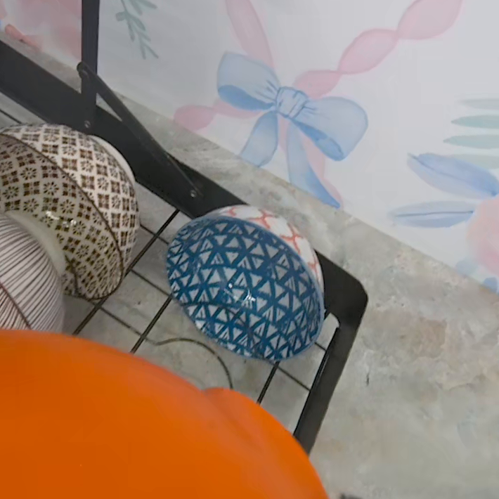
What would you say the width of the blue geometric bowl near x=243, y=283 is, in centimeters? 11.2
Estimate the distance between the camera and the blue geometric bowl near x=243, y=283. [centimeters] 29.7
